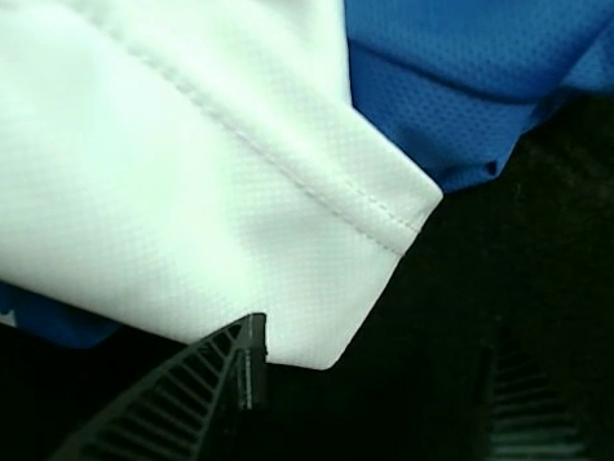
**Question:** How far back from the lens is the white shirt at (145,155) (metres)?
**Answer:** 0.096

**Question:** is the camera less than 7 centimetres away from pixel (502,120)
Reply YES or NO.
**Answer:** NO

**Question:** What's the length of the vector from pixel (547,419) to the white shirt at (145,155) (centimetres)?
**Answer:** 7.7

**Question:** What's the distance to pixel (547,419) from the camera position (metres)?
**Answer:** 0.092

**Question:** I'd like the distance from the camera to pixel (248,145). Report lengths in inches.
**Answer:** 4.1

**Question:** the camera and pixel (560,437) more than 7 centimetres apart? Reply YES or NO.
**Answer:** YES

